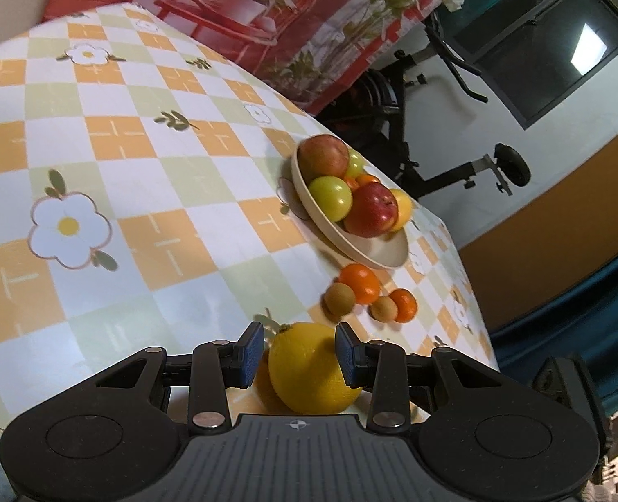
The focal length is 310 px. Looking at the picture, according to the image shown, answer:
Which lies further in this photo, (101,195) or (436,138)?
(436,138)

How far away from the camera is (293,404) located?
0.148m

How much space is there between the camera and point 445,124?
1.386m

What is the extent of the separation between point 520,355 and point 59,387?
1.039 m

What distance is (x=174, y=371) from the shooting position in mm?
87

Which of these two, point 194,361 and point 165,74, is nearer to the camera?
point 194,361

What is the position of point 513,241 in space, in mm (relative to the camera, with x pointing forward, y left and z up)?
(837, -669, 32)

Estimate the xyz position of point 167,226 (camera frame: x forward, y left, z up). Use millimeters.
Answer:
(197, 99, 18)

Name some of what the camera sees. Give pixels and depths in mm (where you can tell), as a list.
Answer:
- bowl [381, 253]
- large yellow citrus fruit [311, 372]: 145 mm

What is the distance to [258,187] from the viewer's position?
0.951 ft

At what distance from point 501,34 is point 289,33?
1295 mm

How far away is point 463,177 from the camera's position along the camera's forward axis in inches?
45.47

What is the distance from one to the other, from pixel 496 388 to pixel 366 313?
0.238m

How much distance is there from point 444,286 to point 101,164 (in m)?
0.514

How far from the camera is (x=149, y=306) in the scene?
0.160 meters

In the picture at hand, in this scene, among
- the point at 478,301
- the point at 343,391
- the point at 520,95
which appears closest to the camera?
the point at 343,391

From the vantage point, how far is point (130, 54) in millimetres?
264

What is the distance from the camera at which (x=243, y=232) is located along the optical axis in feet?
0.803
